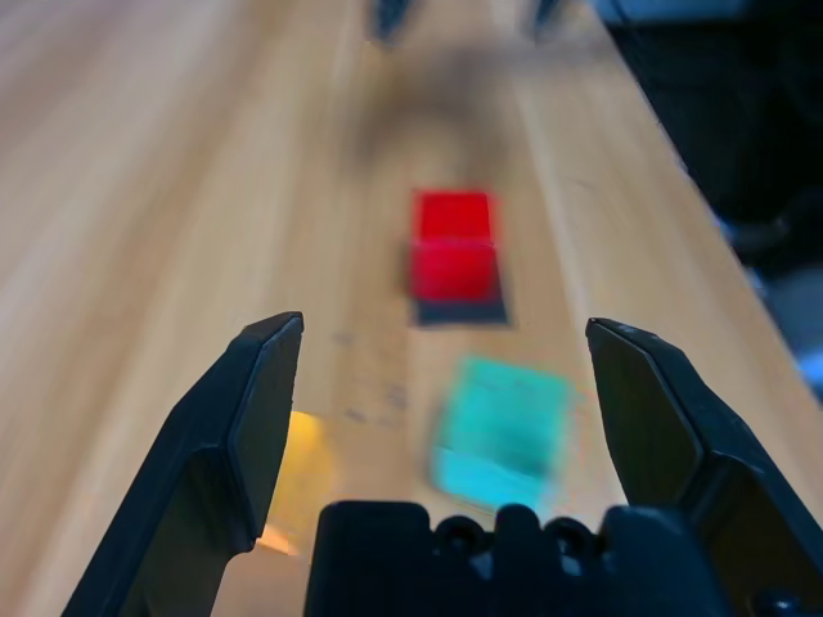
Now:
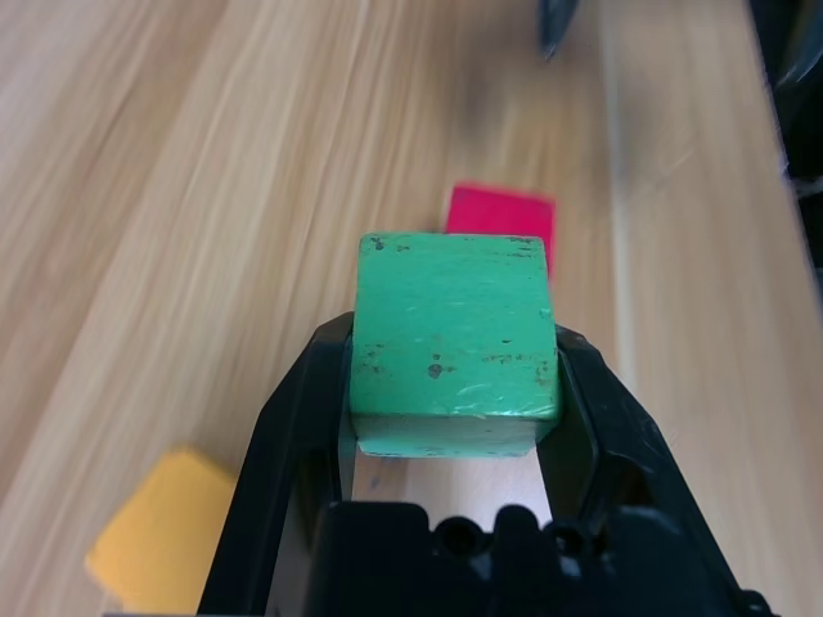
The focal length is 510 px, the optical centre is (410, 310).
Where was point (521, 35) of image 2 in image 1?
[458, 109]
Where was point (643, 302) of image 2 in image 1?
[584, 266]
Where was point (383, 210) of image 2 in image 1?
[367, 235]
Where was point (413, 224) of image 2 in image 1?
[392, 241]
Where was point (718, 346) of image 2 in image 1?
[650, 286]
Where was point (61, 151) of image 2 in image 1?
[111, 232]
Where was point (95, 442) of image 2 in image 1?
[152, 426]
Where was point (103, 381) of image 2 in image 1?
[155, 382]
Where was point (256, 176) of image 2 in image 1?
[264, 227]
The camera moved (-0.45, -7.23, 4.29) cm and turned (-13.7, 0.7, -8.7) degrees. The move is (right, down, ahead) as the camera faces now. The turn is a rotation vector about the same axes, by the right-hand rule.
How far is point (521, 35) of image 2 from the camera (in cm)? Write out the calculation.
Match in image 1: (458, 109)
Lens distortion: small
With the camera's turn undone = (458, 109) rotated by (13.7, -0.7, 8.7) degrees = (502, -38)
Disparity in y = -38 - 35 = -73 px
Pixels from centre = -38 - 310 = -348 px
Depth = (focal length * move down - pixels from centre * move ahead) / disparity = (510 * (-7.23) - (-348) * 4.29) / (-73) = (-3687.3 - (-1492.92)) / (-73) = -2194.38 / (-73) = 30.1 cm
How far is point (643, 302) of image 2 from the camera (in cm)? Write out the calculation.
Match in image 1: (584, 266)
Lens distortion: small
With the camera's turn undone = (584, 266) rotated by (13.7, -0.7, 8.7) degrees = (599, 167)
Disparity in y = 167 - 302 = -135 px
Pixels from centre = 167 - 310 = -143 px
Depth = (focal length * move down - pixels from centre * move ahead) / disparity = (510 * (-7.23) - (-143) * 4.29) / (-135) = (-3687.3 - (-613.47)) / (-135) = -3073.83 / (-135) = 22.8 cm
